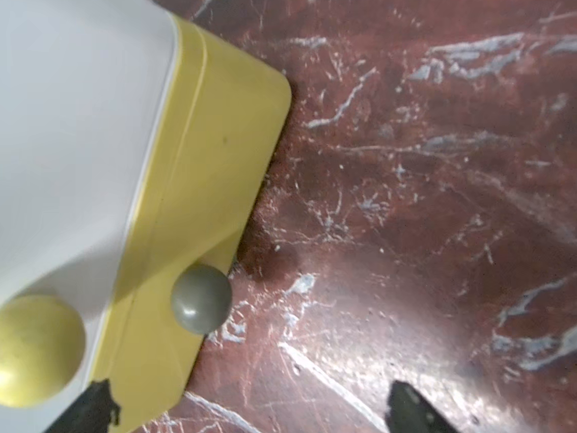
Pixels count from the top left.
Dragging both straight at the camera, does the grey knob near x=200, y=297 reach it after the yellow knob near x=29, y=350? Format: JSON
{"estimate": "yes"}
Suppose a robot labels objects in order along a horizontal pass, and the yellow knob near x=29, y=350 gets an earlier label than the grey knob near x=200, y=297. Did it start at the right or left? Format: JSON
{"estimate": "left"}
